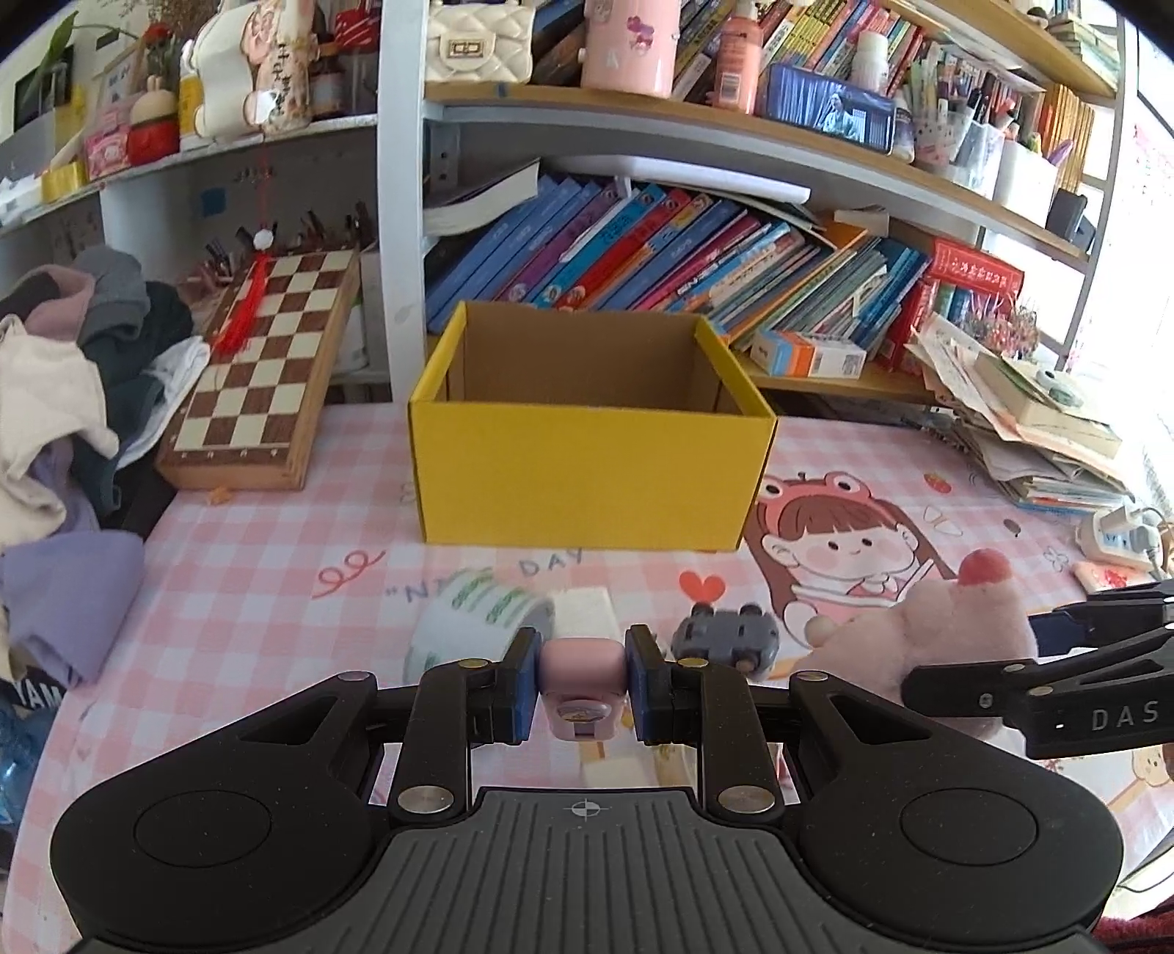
(1) the open yellow cardboard box seen at (587, 434), width
Solution: 9.5 inches
(2) What distance is the grey toy car seen at (726, 635) from the camera at?
Solution: 11.7 inches
(3) Which is closer: the open yellow cardboard box seen at (587, 434), the small pink block seen at (582, 668)?
Solution: the small pink block
(4) closest to cam between the folded chessboard seen at (271, 374) and the pink checked tablecloth seen at (243, 587)?
Solution: the pink checked tablecloth
